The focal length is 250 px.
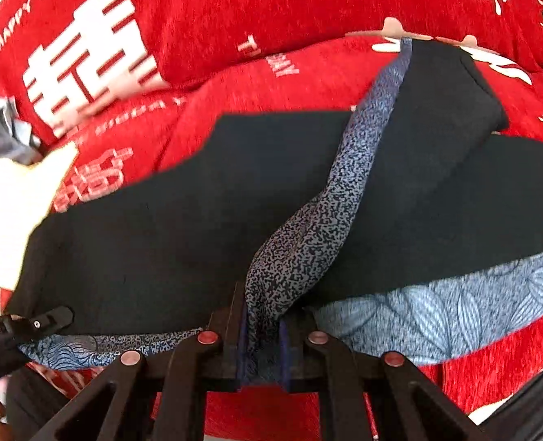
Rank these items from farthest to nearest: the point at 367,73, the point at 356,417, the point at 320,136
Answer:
1. the point at 367,73
2. the point at 320,136
3. the point at 356,417

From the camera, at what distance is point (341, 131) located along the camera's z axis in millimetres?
167

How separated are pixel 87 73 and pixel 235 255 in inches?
20.37

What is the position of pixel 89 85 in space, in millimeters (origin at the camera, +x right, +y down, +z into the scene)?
(-375, -287, 366)

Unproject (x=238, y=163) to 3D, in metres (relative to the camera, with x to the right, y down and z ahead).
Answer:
(-0.024, -0.041, 0.177)

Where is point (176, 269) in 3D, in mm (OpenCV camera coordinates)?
(-61, 31, 152)

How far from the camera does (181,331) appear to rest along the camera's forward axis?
0.129m

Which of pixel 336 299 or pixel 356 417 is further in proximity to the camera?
pixel 336 299

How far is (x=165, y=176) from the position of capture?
0.663 ft

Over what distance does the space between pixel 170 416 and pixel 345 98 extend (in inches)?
10.94

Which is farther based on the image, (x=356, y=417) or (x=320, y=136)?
(x=320, y=136)

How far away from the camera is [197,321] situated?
5.18 inches

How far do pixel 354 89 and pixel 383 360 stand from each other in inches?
10.46

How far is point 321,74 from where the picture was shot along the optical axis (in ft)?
0.925

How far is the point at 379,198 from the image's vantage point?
0.147 m

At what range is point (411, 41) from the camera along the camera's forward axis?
293 mm

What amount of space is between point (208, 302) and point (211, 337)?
0.203 feet

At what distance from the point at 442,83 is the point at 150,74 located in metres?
0.484

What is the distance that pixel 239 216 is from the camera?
0.530 feet

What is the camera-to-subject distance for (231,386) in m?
0.065

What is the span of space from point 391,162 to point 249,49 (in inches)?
13.78

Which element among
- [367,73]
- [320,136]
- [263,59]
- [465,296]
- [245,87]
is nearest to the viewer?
[465,296]
